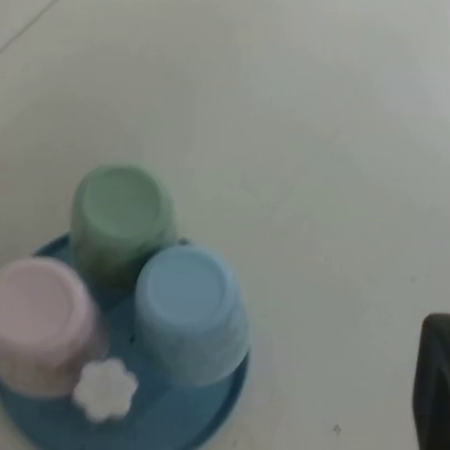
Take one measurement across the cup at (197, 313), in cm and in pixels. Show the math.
Real size: about 6.5 cm
Endpoints: (137, 330), (242, 302)
Size in the image = sqrt((242 - 137)^2 + (330 - 302)^2) = 109 px
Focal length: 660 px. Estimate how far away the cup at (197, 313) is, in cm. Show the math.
Distance from the camera = focal length * real size / size in the image = 660 * 6.5 / 109 = 39.4 cm
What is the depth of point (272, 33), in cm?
65.3
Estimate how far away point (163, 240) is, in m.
0.410
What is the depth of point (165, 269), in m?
0.388
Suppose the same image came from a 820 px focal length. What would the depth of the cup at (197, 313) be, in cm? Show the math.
Distance from the camera = focal length * real size / size in the image = 820 * 6.5 / 109 = 48.9 cm
